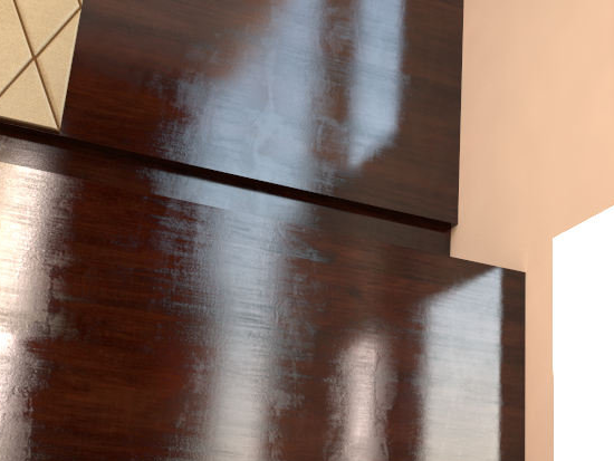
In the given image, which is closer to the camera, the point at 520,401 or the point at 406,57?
the point at 520,401

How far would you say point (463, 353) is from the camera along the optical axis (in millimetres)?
3790

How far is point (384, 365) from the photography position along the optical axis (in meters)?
3.65

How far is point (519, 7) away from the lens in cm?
453

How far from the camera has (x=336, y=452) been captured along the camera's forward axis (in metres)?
3.48

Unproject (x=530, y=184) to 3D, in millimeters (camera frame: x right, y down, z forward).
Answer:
(936, -191, 4113)

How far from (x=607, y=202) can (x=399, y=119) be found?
4.65 ft

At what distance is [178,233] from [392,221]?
1402mm

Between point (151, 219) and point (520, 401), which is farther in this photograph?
point (520, 401)

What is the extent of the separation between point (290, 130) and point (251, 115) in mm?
190

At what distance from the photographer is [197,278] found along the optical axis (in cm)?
350

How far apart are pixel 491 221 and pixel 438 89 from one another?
2.80ft

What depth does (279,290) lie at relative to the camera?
3599 millimetres

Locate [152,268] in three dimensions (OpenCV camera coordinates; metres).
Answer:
(-0.53, 0.13, 3.46)

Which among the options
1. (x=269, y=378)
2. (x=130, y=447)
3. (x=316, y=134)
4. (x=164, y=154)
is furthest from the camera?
(x=316, y=134)

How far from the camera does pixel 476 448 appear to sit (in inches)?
145

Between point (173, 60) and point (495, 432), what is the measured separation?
2.12m

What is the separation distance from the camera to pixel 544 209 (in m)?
3.97

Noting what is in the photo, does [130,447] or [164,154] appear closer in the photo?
[130,447]

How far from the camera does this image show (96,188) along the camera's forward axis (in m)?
3.48

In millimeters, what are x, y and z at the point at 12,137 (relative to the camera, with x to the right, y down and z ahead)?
(-1199, -377, 4117)

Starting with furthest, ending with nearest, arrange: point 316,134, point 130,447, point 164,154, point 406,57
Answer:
point 406,57 → point 316,134 → point 164,154 → point 130,447

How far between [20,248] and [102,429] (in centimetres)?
66
